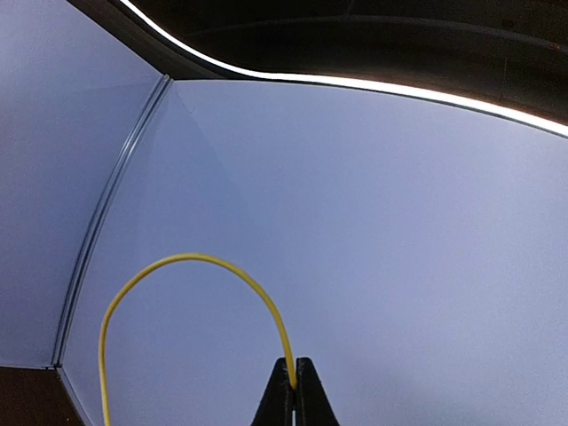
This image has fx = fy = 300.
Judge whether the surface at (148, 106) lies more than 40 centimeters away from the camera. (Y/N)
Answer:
Y
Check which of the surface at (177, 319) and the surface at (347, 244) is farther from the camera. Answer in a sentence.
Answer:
Depth comparison of the surface at (177, 319) and the surface at (347, 244): the farther is the surface at (177, 319).
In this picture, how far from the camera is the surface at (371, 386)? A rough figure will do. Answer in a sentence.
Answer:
Seen from the camera, the surface at (371, 386) lies at a depth of 31 centimeters.
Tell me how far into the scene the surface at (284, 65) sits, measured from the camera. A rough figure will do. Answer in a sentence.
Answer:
The range from the camera to the surface at (284, 65) is 292 centimeters.
